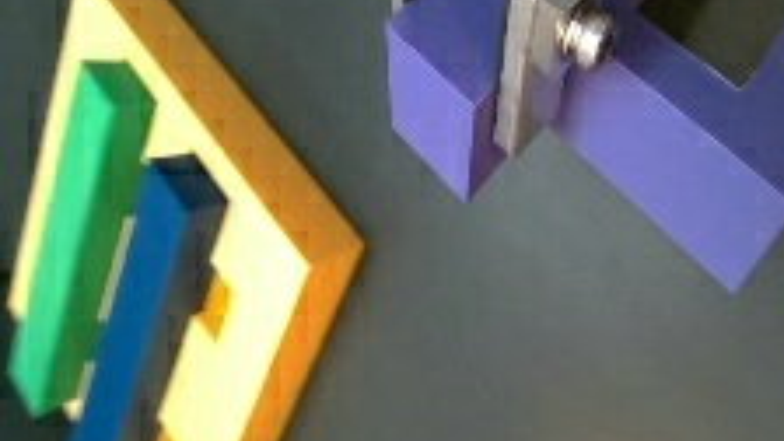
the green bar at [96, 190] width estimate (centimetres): 4
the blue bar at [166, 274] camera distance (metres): 0.30
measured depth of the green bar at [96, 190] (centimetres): 33
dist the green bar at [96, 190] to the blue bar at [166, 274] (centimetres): 7
